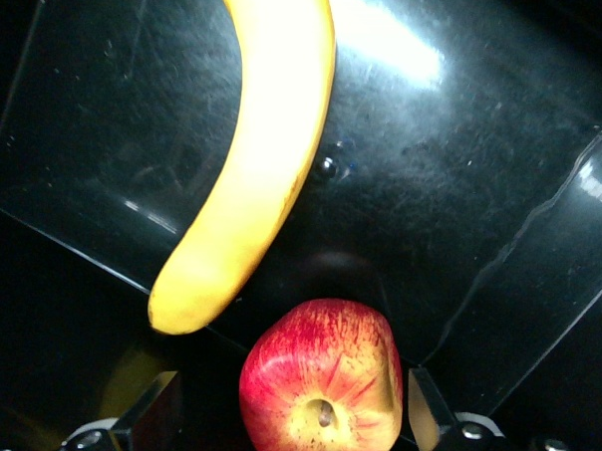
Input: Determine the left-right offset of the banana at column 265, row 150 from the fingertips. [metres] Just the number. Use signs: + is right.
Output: -0.011
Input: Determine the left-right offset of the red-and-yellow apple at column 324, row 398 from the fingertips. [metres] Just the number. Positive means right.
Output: 0.011
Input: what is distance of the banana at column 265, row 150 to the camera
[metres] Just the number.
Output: 0.143
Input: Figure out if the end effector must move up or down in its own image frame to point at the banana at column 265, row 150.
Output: up
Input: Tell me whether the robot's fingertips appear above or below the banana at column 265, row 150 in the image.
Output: below
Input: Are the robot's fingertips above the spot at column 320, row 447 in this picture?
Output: yes
